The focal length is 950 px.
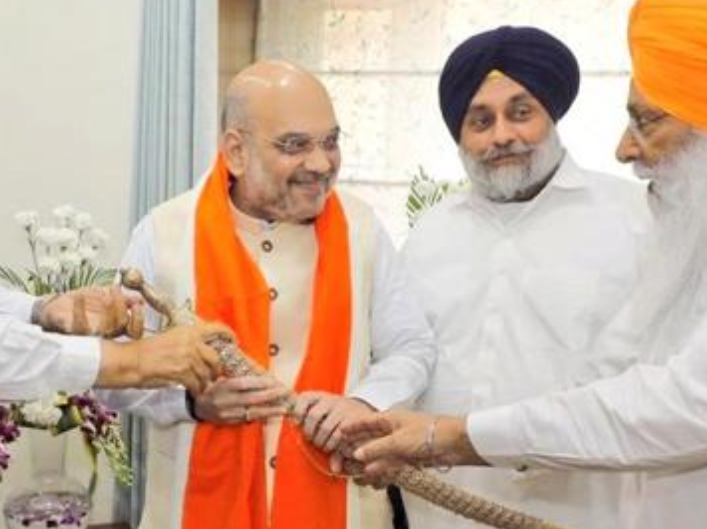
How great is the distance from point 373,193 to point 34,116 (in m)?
1.45

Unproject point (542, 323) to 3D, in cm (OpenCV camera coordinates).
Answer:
(45, 14, 227)

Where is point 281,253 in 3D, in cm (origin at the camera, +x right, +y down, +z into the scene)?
(-16, -2, 214)

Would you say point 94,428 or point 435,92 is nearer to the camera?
point 94,428

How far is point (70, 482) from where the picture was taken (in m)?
3.13

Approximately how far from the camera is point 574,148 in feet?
12.4

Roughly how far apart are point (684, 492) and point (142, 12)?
268 cm

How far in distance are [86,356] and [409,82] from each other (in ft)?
8.51

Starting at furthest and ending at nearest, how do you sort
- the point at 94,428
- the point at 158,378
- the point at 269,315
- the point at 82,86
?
the point at 82,86 → the point at 94,428 → the point at 269,315 → the point at 158,378

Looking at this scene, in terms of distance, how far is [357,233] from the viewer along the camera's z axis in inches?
86.2

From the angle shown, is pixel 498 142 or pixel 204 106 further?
pixel 204 106

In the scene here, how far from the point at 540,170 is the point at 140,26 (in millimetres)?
1878

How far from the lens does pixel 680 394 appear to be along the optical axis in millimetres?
1549

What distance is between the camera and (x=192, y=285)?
2070 mm

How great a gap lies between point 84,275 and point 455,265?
1.42 meters

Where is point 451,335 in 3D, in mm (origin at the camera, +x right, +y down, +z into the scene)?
(238, 173, 2332)

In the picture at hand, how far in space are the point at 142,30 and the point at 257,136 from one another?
171cm

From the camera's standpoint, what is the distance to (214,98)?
3548mm

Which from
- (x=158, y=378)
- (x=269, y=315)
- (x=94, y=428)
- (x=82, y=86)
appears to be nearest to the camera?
(x=158, y=378)

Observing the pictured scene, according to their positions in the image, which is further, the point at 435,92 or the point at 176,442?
the point at 435,92

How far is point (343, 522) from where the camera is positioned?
208 cm

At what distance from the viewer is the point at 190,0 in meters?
3.48

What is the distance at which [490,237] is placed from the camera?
238 centimetres
